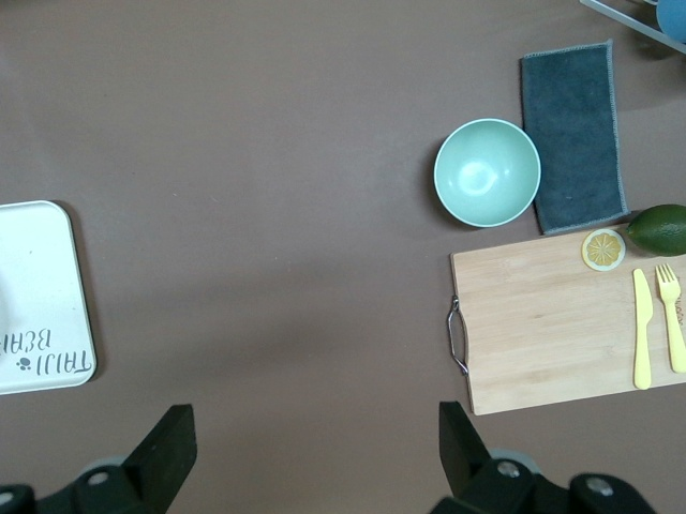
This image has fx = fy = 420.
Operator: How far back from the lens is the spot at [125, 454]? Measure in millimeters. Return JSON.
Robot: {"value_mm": 610}
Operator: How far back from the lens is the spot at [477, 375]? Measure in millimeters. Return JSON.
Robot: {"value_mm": 585}
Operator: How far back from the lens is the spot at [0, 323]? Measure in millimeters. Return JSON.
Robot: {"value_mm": 586}
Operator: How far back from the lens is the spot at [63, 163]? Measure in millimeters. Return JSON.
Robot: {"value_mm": 566}
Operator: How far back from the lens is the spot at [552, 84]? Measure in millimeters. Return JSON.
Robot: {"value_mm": 550}
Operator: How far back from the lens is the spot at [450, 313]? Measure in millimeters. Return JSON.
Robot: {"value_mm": 583}
